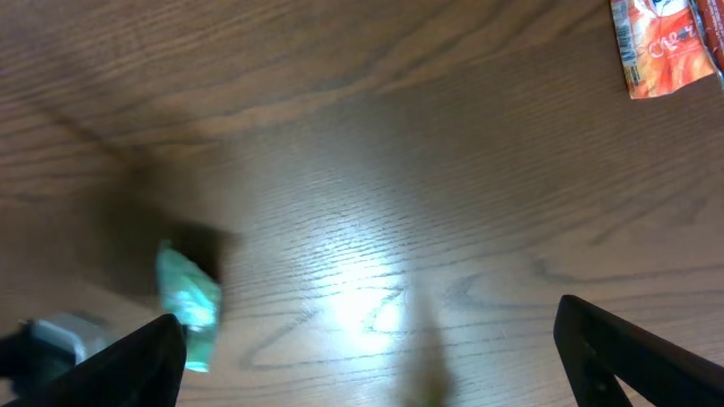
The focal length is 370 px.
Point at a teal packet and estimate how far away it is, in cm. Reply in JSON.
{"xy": [189, 289], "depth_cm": 32.2}
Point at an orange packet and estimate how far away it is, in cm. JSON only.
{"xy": [664, 58], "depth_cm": 24.8}
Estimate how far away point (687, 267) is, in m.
0.323
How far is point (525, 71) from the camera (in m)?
0.281
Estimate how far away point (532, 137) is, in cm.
29.6
